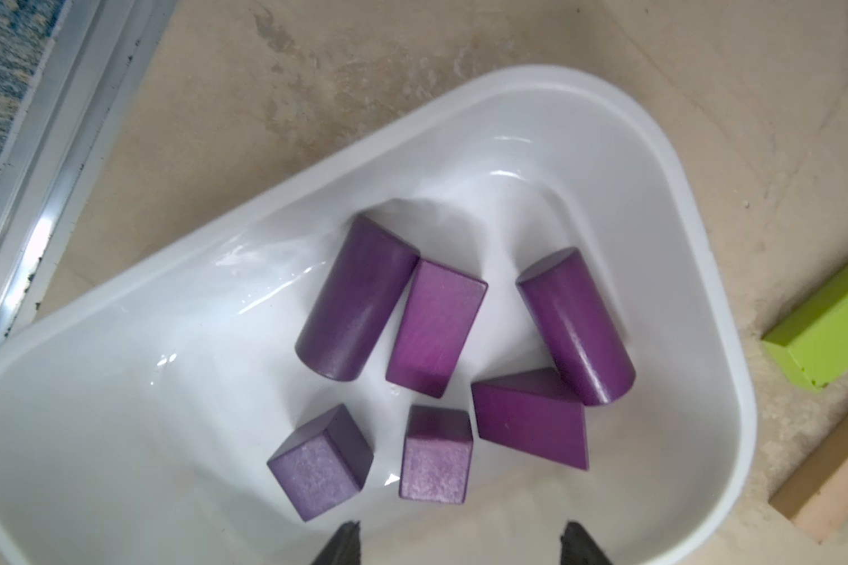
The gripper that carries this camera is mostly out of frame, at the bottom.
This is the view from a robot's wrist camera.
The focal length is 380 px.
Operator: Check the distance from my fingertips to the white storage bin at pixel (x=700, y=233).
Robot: 105mm in a straight line.
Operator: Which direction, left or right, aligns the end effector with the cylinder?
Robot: Left, as far as I can tell.
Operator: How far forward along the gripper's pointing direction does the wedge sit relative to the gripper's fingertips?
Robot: 63mm along the approach axis.
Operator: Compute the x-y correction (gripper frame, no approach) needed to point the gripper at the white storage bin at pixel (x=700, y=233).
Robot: Go 70mm right and 61mm up.
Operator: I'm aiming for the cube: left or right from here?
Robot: From what I can see, left.
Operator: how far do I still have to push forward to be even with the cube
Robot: I'd say 55mm.
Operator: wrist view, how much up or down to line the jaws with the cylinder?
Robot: I'd say 32mm up.
